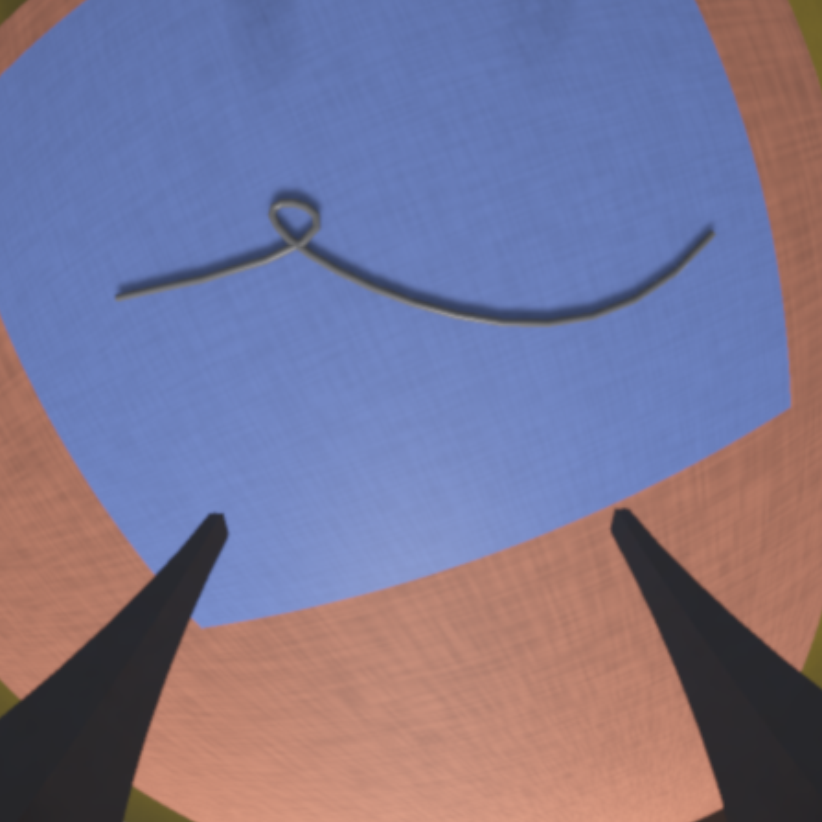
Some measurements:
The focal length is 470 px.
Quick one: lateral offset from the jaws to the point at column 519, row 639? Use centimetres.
Right by 6.5 cm
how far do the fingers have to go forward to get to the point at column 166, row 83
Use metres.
0.100 m
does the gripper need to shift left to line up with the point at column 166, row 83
Yes
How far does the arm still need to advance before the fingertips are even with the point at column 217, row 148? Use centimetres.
10.0 cm
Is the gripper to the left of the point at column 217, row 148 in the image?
No
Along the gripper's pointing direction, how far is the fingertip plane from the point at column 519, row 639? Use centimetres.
10.2 cm
